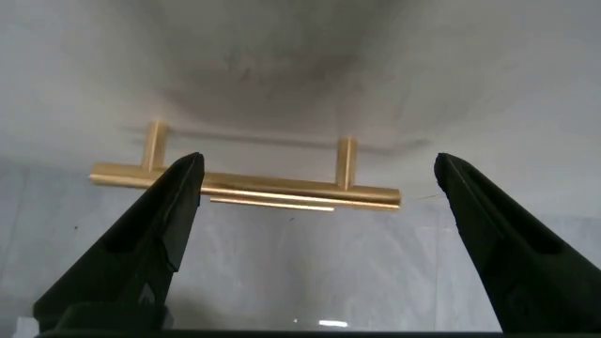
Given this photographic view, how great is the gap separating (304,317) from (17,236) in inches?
21.14

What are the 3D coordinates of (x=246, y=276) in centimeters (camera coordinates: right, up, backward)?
(-9.5, -19.5, -54.8)

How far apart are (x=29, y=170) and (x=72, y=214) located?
118 mm

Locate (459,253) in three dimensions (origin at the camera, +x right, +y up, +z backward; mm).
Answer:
(295, -160, -565)

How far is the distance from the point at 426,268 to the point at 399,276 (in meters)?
0.053

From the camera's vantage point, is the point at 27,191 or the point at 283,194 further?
the point at 27,191

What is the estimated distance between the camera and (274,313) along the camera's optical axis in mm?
540

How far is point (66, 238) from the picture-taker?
21.70 inches

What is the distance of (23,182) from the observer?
561mm

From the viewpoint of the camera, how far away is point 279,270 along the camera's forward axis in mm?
551

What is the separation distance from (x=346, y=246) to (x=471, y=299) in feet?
0.805

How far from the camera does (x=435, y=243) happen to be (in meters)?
0.568

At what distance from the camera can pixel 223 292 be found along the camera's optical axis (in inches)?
21.38

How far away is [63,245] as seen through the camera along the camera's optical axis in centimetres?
54.9

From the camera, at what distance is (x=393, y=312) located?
0.546m

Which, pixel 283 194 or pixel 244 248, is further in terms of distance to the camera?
pixel 244 248

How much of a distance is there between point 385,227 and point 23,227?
0.659 metres

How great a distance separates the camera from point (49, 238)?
550mm

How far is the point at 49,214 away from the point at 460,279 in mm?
760

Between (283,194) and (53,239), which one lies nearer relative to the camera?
(283,194)

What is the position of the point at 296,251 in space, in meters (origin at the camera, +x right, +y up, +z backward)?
(-0.006, -0.151, -0.557)
